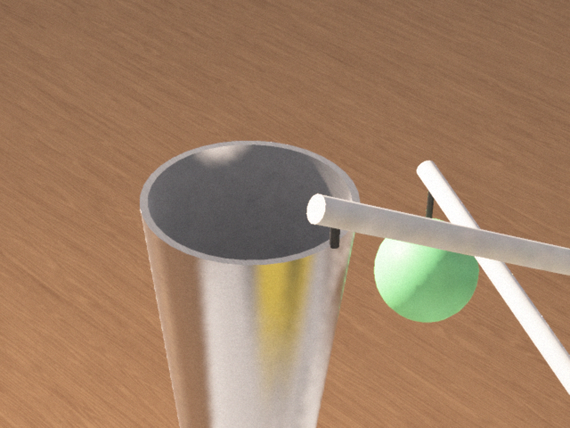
Is the camera closer to the surface at [188, 316] than to the ball at [424, 280]? Answer yes or no.
Answer: yes
Distance, the cup at [240, 309] to the ball at [424, 280]?
Answer: around 24.5 cm
What is the distance between the camera and the surface at [362, 68]?
Answer: around 304.5 cm
Does the cup at [240, 309] fall at a range of less than 25 cm from the camera? Answer yes or no.
Answer: no
Which is further off, the surface at [196, 204] or the surface at [497, 95]?
Answer: the surface at [497, 95]
Checking: how far is the surface at [362, 68] from the surface at [210, 46]?
Answer: around 33.8 cm
What's the distance to the surface at [263, 307] from the camera position?
Answer: around 52.4 cm
Distance of the surface at [263, 307] relative to the surface at [497, 95]?
Answer: around 249.4 cm
